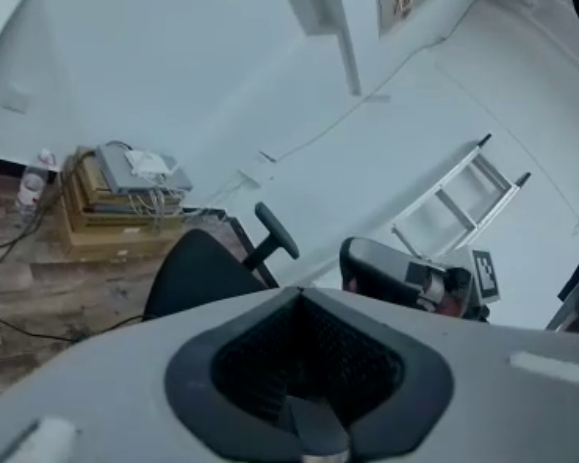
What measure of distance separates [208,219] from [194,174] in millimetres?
480

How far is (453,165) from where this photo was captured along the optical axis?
136.6cm

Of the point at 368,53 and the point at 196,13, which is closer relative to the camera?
the point at 196,13

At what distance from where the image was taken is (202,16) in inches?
23.30

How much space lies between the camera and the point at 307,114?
1.402m

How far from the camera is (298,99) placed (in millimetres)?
1229

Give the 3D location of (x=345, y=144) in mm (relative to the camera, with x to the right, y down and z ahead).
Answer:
(398, -607, 1568)

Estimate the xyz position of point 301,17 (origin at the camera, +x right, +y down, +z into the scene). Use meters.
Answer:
(0.050, -0.965, 0.800)

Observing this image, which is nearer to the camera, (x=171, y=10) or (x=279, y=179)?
(x=171, y=10)

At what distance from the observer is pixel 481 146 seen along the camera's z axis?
117.4 cm

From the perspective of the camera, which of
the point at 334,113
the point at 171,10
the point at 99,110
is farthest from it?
the point at 334,113

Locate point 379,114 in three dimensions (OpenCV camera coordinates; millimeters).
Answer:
(650, -810, 1476)

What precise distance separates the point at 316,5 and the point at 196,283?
122.7 cm

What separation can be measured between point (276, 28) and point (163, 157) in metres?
0.835

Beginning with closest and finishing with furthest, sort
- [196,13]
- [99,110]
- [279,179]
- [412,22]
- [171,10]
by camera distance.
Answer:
[171,10] < [196,13] < [99,110] < [412,22] < [279,179]

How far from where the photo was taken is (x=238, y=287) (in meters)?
0.724

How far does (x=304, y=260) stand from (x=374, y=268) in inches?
61.66

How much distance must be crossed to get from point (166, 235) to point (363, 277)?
45.12 inches

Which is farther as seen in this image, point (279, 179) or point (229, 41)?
point (279, 179)

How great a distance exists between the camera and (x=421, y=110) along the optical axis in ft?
4.552

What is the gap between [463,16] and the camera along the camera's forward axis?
1127 mm

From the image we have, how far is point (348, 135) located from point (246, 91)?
836 millimetres

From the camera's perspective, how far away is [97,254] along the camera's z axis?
2.771 feet
